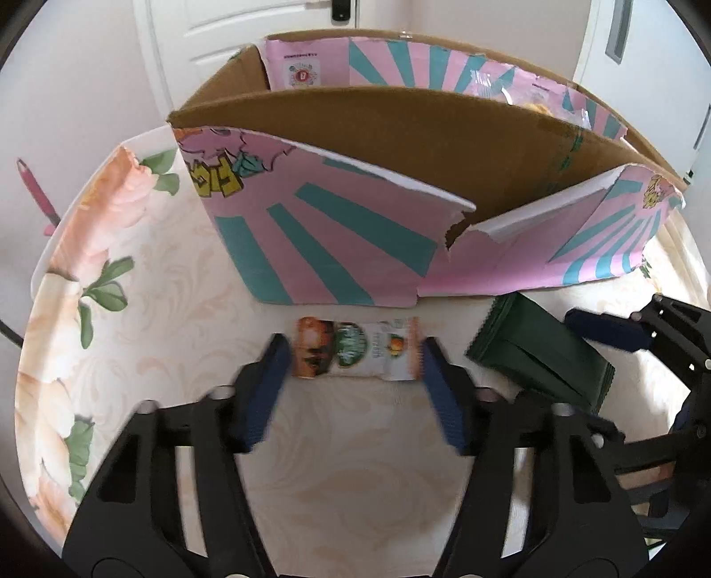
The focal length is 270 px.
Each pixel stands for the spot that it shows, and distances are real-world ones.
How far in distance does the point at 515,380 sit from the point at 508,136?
0.108m

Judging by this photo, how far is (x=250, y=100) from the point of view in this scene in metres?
0.052

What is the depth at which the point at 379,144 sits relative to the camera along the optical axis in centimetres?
6.4

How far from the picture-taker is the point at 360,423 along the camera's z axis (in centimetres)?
10.3

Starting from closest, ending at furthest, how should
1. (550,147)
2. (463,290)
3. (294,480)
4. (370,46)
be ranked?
(550,147) < (294,480) < (463,290) < (370,46)

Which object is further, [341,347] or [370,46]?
[370,46]

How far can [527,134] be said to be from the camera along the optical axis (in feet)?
0.204

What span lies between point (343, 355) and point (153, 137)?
282 mm

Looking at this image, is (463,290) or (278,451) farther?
(463,290)

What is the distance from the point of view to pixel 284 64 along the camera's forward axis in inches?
6.35

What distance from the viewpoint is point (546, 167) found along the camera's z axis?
0.231 ft

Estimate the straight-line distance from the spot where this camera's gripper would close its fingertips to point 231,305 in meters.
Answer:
0.068

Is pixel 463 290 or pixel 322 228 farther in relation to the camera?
pixel 463 290

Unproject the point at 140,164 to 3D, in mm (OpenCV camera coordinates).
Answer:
(-233, -115, 211)

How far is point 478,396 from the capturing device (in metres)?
0.073

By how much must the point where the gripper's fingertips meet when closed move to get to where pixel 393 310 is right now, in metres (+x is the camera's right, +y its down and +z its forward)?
(0.019, -0.016, 0.002)

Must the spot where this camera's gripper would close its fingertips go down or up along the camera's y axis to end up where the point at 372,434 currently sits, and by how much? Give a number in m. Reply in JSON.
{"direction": "down", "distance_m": 0.033}

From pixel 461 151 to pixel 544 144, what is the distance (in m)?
0.031

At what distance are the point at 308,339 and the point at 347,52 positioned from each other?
20.2 cm

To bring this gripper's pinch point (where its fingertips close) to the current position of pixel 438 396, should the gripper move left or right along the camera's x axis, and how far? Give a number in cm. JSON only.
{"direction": "right", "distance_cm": 3.0}

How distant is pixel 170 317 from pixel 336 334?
96mm

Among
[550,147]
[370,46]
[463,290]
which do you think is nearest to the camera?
[550,147]

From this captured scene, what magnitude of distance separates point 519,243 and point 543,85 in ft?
0.703

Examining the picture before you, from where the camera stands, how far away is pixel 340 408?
107mm

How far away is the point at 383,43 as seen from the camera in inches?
6.11

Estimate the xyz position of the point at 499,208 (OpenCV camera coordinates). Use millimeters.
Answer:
(49, -22, 84)

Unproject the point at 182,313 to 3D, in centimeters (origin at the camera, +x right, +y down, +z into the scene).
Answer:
(-9.7, 2.3, 13.0)
